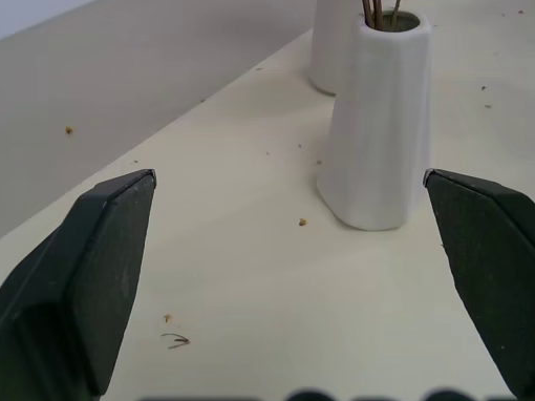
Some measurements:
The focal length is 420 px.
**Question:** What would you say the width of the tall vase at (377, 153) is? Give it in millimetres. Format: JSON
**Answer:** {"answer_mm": 62}

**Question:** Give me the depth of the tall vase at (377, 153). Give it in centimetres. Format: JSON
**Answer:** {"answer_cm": 25.3}

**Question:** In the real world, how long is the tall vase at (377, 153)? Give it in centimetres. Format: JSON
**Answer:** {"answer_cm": 14.5}

